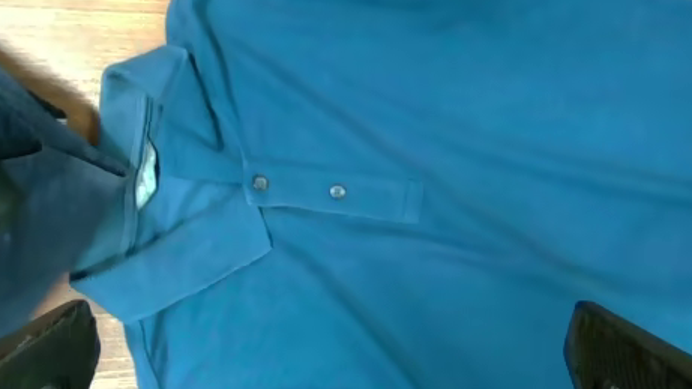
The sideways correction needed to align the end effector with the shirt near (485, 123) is one hundred twenty-eight millimetres right.
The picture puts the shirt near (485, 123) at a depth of four hundred twenty millimetres.
